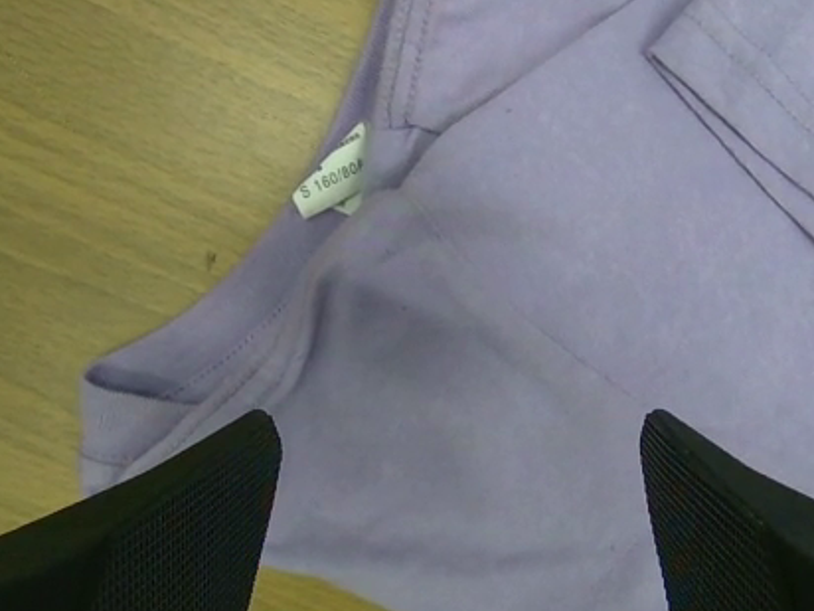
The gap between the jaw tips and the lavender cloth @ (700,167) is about 4.5 inches.
